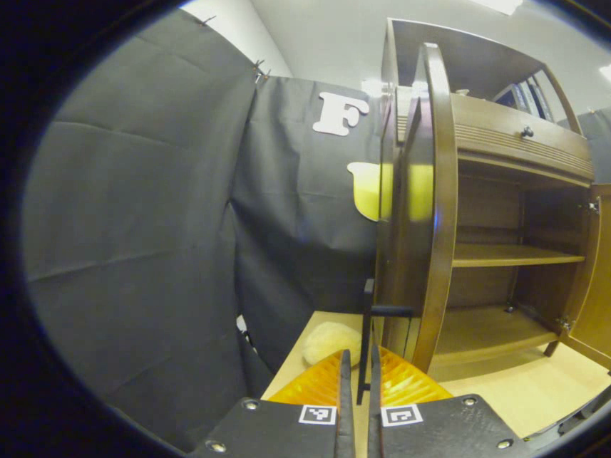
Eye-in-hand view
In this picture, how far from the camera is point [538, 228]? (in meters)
0.456 meters
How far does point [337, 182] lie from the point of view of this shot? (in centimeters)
92.2 centimeters
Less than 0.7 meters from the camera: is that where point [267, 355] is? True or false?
False
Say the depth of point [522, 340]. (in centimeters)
33.3 centimeters
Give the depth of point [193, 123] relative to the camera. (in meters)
0.678 meters
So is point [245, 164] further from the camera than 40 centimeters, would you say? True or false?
True
